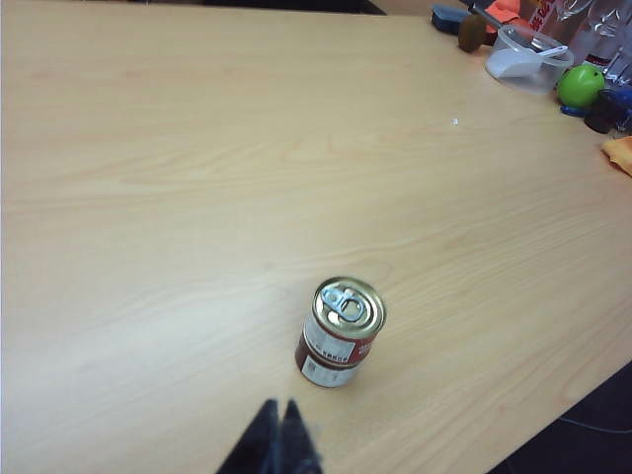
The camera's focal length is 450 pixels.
Edge to edge, how wide is the can at 343,325? No need to be exact.

About 50 millimeters.

